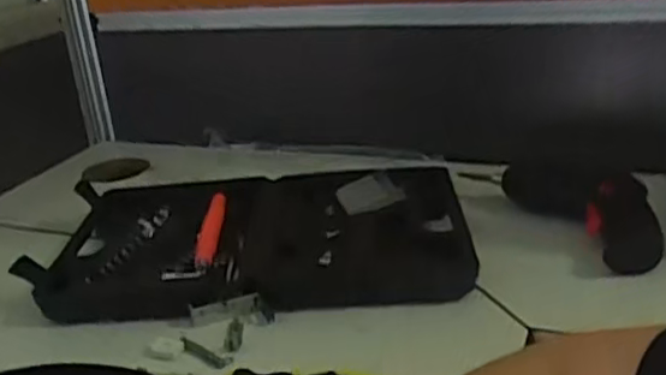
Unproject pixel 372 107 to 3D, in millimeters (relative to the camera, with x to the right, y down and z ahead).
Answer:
(52, -106, 1020)

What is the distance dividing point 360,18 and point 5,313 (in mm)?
432

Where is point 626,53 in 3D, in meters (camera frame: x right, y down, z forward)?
(0.281, -0.128, 0.743)

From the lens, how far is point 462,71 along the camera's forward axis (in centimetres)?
78.6

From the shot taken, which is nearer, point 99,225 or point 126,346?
point 126,346

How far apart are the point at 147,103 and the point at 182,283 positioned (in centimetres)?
59.9

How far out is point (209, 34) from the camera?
0.84 m

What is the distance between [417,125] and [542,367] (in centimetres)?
67.4

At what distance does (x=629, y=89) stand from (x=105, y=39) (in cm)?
62.3

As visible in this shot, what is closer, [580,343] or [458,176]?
[580,343]

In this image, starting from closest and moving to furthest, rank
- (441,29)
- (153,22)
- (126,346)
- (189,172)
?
1. (126,346)
2. (441,29)
3. (153,22)
4. (189,172)

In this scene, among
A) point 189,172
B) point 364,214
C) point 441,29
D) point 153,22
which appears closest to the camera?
point 364,214

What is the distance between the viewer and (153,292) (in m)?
0.56

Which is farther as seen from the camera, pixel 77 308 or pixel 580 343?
pixel 77 308

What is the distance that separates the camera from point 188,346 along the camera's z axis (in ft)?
1.71

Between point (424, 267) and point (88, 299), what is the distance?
255 millimetres

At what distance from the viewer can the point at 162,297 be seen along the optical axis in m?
0.56

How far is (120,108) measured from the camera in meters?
1.15

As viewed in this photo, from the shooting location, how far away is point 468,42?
74.1 cm

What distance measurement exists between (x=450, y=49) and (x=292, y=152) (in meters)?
0.20

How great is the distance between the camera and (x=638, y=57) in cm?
75.2

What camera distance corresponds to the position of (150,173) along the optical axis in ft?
2.91

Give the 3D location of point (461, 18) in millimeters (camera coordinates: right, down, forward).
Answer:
(118, -156, 714)
